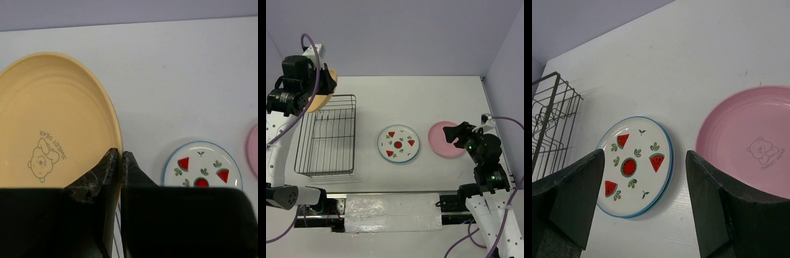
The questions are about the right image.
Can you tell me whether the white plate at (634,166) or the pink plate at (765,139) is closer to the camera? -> The pink plate
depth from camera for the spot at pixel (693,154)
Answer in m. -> 0.130 m
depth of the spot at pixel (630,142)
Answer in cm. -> 46.2 cm
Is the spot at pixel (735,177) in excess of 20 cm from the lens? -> Yes
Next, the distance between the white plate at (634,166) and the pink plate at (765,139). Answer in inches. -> 9.8 in
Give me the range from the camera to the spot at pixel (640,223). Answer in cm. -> 39.0 cm
